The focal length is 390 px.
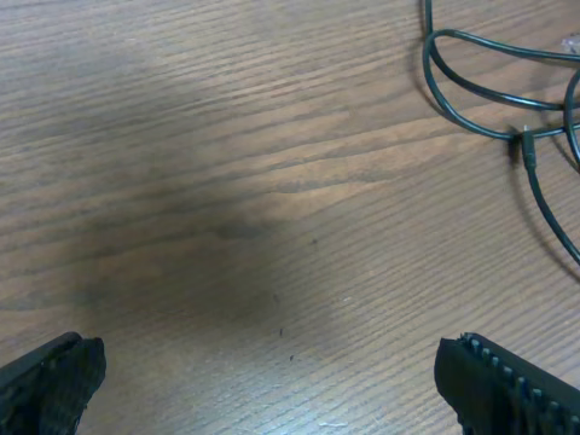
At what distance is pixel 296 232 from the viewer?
0.731 ft

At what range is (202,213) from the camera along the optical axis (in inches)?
8.55

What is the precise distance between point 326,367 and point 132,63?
8.44 inches

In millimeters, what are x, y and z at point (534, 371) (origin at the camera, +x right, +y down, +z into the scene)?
(46, 29, 75)

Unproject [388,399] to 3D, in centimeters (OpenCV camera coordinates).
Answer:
(5.0, 9.2, 20.1)

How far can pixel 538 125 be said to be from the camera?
0.928 feet

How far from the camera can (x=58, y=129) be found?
219 mm

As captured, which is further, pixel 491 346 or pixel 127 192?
pixel 127 192

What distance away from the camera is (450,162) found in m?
0.258

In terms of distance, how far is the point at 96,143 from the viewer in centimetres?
22.0

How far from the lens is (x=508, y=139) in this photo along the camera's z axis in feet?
0.894

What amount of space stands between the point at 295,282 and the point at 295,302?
0.011 m

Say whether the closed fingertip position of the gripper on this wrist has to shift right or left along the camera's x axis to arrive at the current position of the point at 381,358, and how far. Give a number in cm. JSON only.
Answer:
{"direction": "right", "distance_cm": 5.3}

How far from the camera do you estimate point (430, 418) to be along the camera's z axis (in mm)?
201

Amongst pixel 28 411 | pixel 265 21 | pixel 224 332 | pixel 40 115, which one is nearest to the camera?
pixel 28 411

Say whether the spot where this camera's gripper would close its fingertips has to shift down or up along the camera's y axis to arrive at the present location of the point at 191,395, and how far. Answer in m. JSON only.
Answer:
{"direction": "down", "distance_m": 0.051}

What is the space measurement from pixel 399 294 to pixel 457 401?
126mm

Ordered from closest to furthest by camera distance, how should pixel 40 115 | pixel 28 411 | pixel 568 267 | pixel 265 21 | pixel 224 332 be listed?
pixel 28 411, pixel 224 332, pixel 40 115, pixel 568 267, pixel 265 21

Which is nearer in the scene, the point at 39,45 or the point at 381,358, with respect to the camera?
the point at 381,358

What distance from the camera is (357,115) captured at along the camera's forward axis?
259 millimetres

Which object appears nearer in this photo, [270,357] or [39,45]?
[270,357]

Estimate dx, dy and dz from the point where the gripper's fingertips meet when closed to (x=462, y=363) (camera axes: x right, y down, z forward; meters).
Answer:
(0.046, 0.001, -0.001)

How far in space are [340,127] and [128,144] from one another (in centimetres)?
13.0

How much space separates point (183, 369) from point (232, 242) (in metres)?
0.069

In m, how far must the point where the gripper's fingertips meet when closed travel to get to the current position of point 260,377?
0.109

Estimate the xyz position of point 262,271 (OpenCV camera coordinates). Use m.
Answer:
(-0.015, 0.029, 0.212)

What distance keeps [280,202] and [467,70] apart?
0.177 meters
